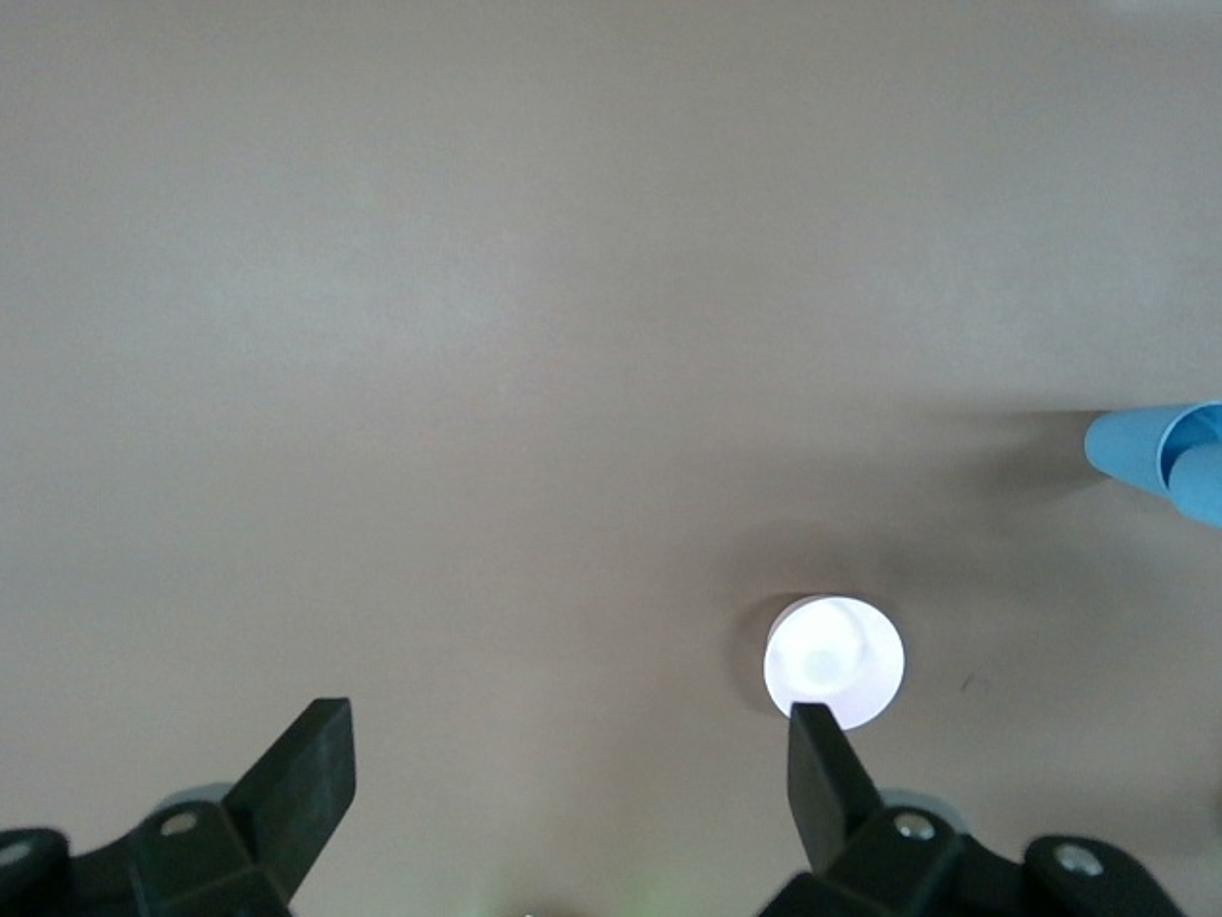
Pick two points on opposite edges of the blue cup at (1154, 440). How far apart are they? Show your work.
True size: about 7.3 cm
Edge pixels: (1152, 406), (1159, 496)
Apparent size = sqrt((1159 - 1152)^2 + (496 - 406)^2) = 90 px
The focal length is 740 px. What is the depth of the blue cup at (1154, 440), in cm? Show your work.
Distance = focal length * true size / apparent size = 740 * 7.3 / 90 = 60.0 cm
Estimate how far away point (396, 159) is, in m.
0.600
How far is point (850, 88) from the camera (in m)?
0.595
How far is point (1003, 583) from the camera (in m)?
0.657
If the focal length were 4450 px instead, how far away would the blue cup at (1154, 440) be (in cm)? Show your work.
Distance = focal length * true size / apparent size = 4450 * 7.3 / 90 = 360.9 cm
